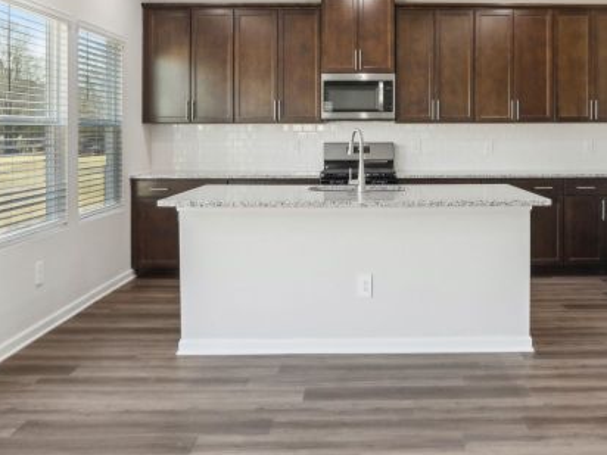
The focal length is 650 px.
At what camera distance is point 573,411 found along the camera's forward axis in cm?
292

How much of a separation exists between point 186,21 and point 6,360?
10.9 ft

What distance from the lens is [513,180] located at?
5425 mm

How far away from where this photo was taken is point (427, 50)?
5.67m

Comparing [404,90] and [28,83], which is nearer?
[28,83]

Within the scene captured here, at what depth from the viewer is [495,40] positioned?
5623mm

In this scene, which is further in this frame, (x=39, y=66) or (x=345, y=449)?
(x=39, y=66)

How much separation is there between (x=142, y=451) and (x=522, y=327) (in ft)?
7.09

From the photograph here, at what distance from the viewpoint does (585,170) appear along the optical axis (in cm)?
582

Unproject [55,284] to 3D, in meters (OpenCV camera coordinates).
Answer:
(-1.58, 0.35, 4.42)

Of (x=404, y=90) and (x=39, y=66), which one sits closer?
(x=39, y=66)

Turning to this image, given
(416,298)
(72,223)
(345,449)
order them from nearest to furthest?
(345,449)
(416,298)
(72,223)

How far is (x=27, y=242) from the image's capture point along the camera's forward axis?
4031 millimetres

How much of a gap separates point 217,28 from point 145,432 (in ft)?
12.9

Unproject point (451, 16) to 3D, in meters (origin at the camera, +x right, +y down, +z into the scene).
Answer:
(1.35, -1.92, 5.62)

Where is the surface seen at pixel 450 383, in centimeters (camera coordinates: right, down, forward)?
(74, 77, 330)

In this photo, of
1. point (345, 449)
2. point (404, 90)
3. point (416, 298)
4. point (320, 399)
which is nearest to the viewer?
point (345, 449)

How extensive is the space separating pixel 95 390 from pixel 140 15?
365 cm

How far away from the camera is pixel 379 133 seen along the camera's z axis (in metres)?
6.08

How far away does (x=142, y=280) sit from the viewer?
18.8 ft

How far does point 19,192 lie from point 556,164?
180 inches

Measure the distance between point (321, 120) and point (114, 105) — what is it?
175 centimetres

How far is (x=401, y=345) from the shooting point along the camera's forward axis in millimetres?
3784
